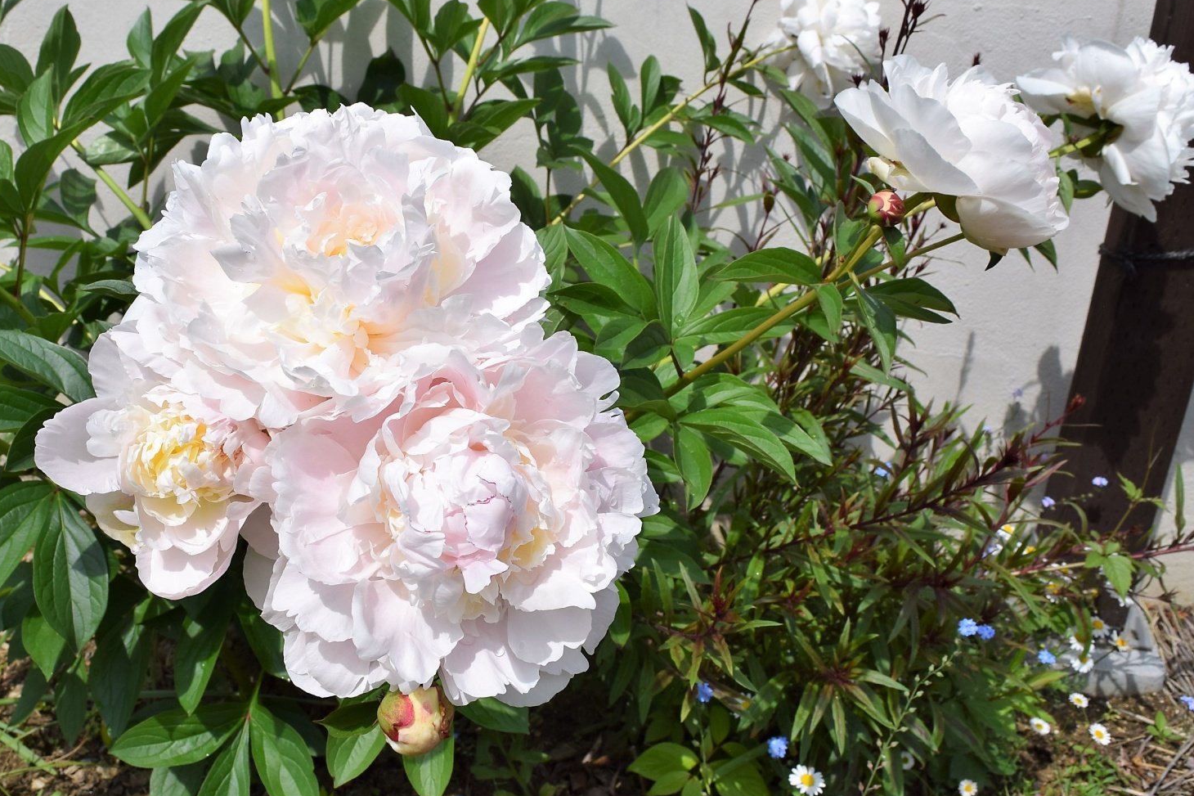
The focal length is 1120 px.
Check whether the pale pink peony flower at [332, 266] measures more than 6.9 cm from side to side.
yes
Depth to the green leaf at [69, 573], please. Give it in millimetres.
It's roughly 545 mm from the lens.
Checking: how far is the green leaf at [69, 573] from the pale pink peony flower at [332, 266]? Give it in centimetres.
Around 24.3 cm.
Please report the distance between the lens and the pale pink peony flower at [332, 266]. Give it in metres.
0.405 m or so.
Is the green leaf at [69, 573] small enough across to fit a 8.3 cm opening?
yes
